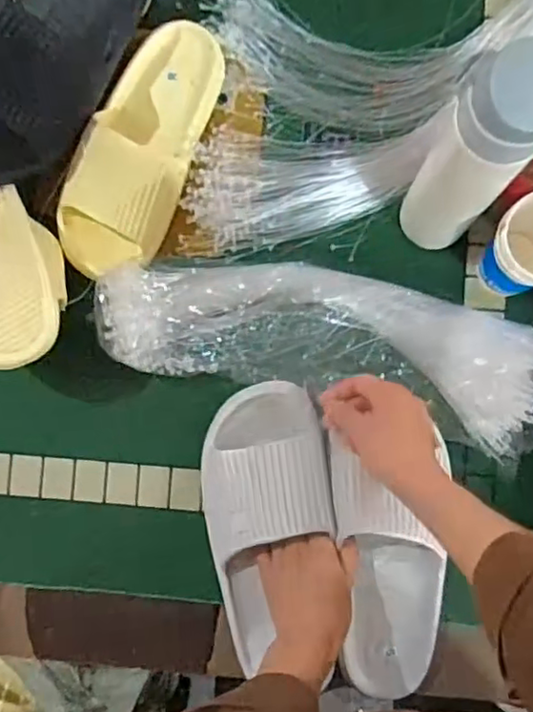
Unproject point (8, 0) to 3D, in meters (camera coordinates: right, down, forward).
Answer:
(-0.203, -0.275, 0.520)

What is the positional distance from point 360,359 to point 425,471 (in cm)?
17.0

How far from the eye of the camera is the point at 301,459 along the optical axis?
54.8 centimetres

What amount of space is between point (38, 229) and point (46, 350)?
0.382ft

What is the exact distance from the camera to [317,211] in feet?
2.005

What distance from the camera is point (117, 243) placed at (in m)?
0.592

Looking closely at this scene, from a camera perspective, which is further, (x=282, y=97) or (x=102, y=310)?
(x=282, y=97)

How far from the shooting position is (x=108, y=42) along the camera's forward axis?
59.4 cm

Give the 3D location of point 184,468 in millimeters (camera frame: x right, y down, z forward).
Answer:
(-79, 109, 589)

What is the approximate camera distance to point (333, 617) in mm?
476

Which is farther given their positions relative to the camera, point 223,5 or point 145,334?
point 223,5

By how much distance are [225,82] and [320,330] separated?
10.15 inches

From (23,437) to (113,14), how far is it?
39.2cm

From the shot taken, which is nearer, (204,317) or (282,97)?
(204,317)

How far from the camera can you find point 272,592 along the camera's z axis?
20.40 inches

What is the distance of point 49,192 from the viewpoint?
1.949 ft

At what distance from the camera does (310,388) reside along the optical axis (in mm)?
600

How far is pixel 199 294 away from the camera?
56.7 centimetres

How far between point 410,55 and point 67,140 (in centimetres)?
33.2

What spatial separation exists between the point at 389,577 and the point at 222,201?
1.258ft

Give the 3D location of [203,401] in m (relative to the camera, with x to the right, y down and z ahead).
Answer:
(-0.060, 0.045, 0.588)
